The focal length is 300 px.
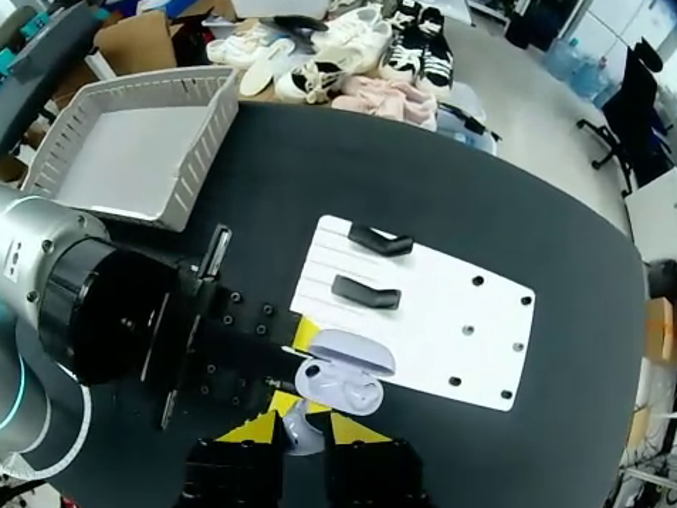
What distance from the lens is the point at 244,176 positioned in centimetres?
36.9

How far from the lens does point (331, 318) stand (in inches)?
12.38

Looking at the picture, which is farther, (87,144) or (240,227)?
(87,144)

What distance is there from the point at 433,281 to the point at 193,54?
1.610 metres

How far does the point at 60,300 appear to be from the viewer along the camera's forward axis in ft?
0.259

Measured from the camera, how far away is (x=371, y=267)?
334 mm

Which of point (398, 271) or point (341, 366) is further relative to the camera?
point (398, 271)

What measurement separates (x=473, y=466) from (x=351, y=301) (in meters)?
0.265

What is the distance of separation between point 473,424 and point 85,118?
793 mm

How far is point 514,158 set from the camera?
4.556 feet

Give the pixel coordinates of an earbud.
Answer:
(300, 433)

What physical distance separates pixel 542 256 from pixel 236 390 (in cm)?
42.7

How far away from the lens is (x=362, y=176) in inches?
14.87

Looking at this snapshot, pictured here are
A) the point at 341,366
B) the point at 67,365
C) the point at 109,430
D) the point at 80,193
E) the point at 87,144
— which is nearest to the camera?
the point at 67,365

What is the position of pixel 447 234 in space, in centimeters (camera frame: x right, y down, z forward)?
(13.8, -2.7, 36.1)

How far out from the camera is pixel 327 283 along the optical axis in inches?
12.81

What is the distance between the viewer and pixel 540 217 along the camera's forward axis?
1.265 ft

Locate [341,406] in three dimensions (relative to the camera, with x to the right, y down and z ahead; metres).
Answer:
(0.003, 0.080, 0.144)
